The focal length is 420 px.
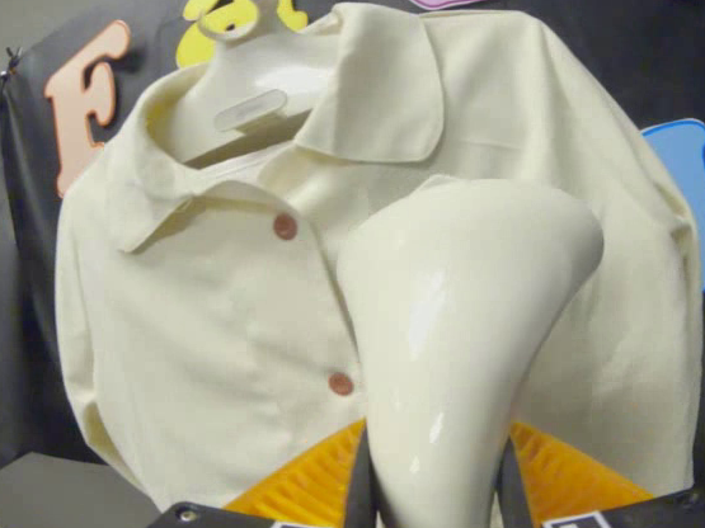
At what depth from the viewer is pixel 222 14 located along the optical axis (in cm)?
54.7

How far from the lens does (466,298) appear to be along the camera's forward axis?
0.372 feet

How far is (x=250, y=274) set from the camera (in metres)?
0.219

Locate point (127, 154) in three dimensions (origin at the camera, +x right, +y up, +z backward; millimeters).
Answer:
(-146, 75, -228)

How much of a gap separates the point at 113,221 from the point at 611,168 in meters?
0.304

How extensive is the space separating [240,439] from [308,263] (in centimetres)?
13.1

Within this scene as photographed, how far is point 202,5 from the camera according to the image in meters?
0.551

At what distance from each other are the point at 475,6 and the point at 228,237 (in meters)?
0.539

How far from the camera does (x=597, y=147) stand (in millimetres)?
199

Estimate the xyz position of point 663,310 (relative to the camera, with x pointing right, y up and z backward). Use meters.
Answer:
(0.172, -0.033, -0.185)

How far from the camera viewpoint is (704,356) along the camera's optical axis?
431 mm

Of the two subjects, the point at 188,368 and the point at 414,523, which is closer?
the point at 414,523

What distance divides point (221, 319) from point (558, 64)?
0.268 metres

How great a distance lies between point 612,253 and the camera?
19.6 centimetres

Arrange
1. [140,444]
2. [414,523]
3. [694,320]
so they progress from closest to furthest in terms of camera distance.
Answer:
[414,523] → [694,320] → [140,444]

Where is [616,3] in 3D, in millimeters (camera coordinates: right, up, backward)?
(378, 464, -416)

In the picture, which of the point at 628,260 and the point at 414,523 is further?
the point at 628,260

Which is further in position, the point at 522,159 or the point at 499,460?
the point at 522,159

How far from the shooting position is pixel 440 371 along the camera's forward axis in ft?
0.362

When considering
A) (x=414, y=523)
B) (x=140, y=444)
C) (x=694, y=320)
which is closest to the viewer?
(x=414, y=523)

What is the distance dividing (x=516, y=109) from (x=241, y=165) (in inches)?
6.24

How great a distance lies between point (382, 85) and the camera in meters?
0.212

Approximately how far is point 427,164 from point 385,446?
0.162 metres
